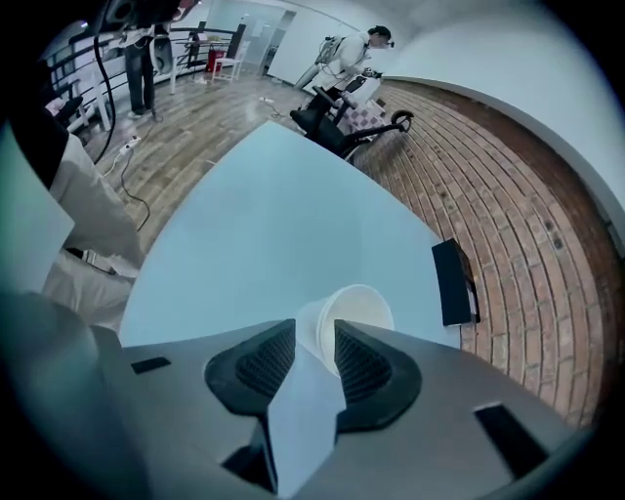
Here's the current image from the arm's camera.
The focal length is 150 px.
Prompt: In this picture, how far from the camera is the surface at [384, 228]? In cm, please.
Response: About 33 centimetres

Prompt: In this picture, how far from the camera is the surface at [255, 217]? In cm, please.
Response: About 20 centimetres

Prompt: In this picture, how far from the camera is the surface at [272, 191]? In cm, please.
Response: About 22 centimetres

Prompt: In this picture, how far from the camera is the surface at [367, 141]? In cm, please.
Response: About 105 centimetres

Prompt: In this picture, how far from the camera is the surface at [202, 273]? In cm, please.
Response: About 14 centimetres

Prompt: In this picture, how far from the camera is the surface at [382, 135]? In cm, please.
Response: About 140 centimetres

